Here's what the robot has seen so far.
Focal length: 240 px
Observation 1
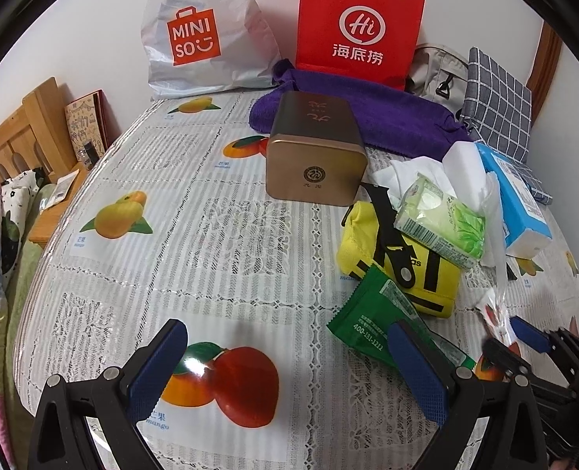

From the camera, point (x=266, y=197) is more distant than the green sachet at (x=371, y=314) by 83 mm.
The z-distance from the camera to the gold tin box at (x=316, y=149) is 176 mm.
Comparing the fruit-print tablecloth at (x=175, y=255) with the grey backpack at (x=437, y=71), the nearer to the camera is the fruit-print tablecloth.
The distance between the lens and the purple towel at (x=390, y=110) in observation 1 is 382 mm.
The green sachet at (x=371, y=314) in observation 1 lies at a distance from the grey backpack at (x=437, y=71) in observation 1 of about 532 mm.
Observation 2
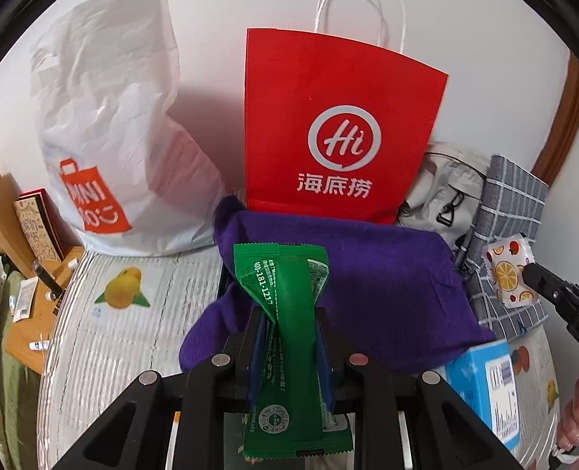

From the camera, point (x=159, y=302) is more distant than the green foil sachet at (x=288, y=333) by 157 mm.
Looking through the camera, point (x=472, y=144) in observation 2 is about 369 mm away.
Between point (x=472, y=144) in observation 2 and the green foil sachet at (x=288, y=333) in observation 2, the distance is 525 mm.
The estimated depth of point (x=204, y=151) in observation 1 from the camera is 261 mm.
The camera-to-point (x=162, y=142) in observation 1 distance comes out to 274 mm.
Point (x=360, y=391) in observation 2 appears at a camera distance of 62 mm.
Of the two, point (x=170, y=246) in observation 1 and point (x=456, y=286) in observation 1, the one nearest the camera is point (x=456, y=286) in observation 1.
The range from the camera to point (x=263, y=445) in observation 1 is 103 mm.
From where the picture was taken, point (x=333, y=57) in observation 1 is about 361 mm away.
